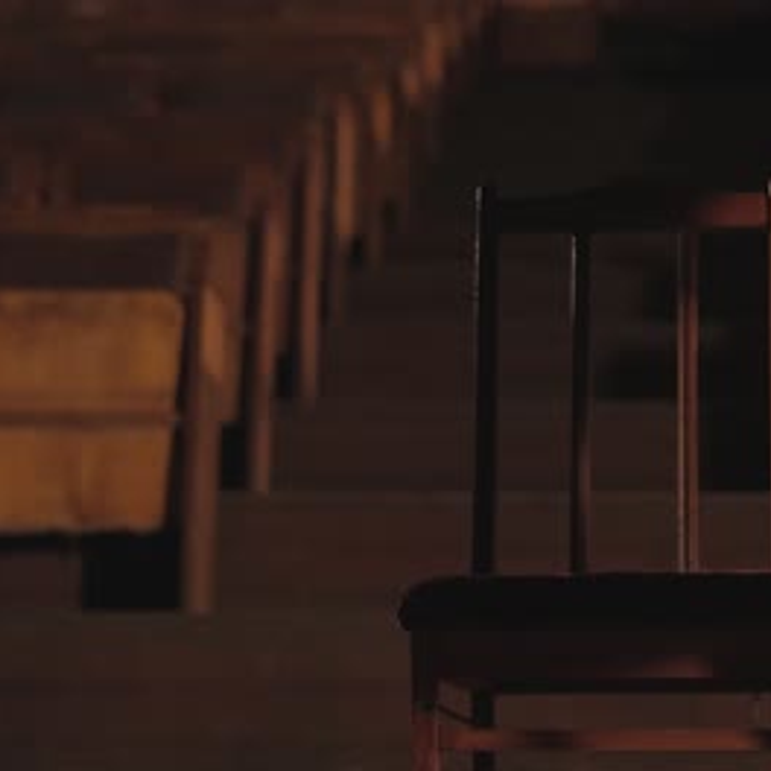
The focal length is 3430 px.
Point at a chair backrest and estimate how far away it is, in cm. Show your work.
Location: (687, 346)
Opposite edges: (585, 570), (643, 185)
Size in the image = sqrt((643 - 585)**2 + (570 - 185)**2) = 389 px
True size ~ 39.6 cm
Distance = focal length * true size / size in the image = 3430 * 39.6 / 389 = 349.2 cm
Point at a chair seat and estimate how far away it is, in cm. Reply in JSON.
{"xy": [626, 603], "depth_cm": 300.8}
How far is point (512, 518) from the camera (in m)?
4.372
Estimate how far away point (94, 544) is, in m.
4.516
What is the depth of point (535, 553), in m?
4.375
